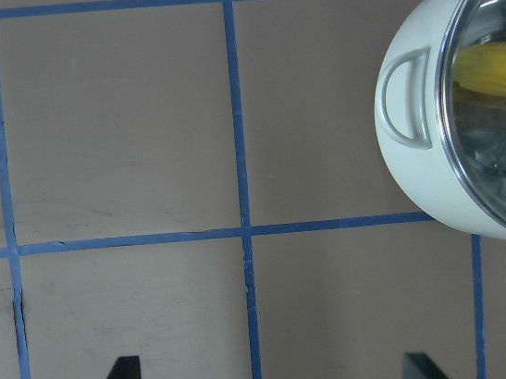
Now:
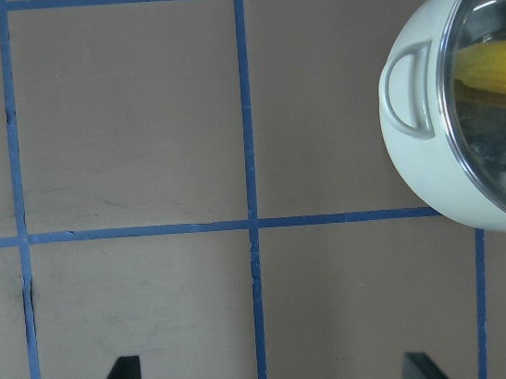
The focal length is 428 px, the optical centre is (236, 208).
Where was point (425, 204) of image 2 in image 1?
[419, 209]
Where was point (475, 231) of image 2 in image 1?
[472, 237]
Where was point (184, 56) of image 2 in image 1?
[174, 63]
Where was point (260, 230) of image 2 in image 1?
[253, 238]
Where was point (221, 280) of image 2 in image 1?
[215, 289]
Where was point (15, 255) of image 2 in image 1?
[5, 267]
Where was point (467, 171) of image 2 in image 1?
[461, 178]
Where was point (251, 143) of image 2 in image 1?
[243, 150]
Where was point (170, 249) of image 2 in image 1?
[162, 258]
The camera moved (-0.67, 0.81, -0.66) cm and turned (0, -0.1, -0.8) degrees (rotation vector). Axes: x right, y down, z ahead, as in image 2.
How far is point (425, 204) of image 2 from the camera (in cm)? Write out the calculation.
Match in image 1: (419, 209)
Lens distortion: small
Corrected for the turn = (419, 209) rotated by (0, 0.1, 0.8) degrees = (420, 212)
Disparity in y = 212 − 204 = 8 px, too small to triangulate
Depth ≈ 45.1 cm
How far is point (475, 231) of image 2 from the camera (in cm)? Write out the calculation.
Match in image 1: (472, 237)
Lens distortion: small
Corrected for the turn = (472, 237) rotated by (0, 0.1, 0.8) degrees = (473, 240)
Disparity in y = 240 − 231 = 9 px, too small to triangulate
Depth ≈ 45.3 cm
